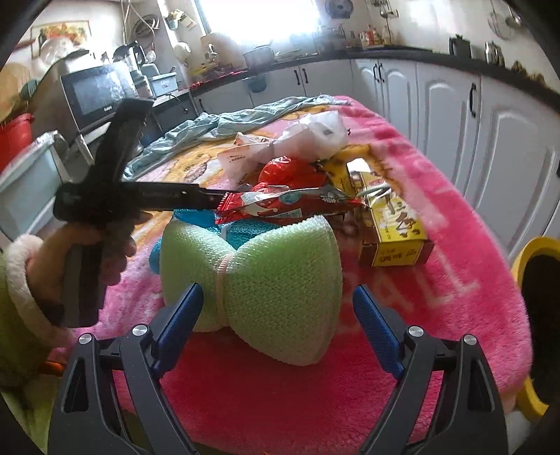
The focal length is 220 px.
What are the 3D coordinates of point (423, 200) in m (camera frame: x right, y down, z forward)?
(0.154, -0.032, 0.189)

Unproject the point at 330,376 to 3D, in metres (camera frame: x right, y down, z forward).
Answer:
(0.032, 0.088, 0.105)

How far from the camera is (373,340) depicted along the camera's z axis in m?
0.082

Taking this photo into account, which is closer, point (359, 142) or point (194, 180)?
point (359, 142)

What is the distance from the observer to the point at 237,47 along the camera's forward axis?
4.733 feet

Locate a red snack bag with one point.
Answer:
[291,203]

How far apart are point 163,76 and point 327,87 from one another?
1.219m

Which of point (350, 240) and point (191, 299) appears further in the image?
point (350, 240)

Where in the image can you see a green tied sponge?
(266, 273)

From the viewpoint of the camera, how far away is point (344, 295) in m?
0.145

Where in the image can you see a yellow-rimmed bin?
[539,291]

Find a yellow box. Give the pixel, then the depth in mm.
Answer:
(392, 224), 139 mm

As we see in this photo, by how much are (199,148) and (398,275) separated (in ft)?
1.728

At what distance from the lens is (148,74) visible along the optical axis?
1.010 metres

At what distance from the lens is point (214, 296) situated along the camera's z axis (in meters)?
0.107

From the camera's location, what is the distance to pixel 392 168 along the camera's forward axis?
0.239 meters

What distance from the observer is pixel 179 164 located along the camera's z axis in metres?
0.456

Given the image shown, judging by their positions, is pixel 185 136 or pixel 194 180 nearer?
pixel 194 180

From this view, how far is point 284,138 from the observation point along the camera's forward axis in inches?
8.58

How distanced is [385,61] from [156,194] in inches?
52.96

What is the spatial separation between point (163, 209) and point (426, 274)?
206 mm
